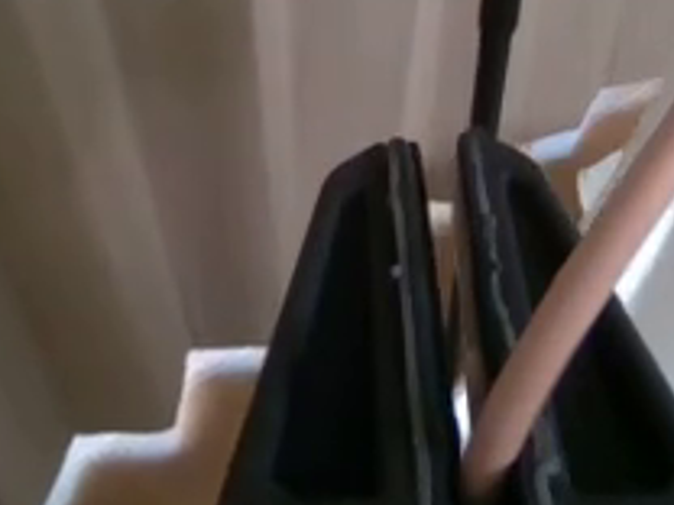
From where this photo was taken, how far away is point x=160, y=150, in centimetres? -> 92.3 centimetres
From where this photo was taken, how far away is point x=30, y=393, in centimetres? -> 103.5 centimetres
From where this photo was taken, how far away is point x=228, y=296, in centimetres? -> 113.0 centimetres
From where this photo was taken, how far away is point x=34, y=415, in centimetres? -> 106.2 centimetres
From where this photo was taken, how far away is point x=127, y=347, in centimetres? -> 108.2 centimetres
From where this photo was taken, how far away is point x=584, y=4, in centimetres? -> 108.9 centimetres
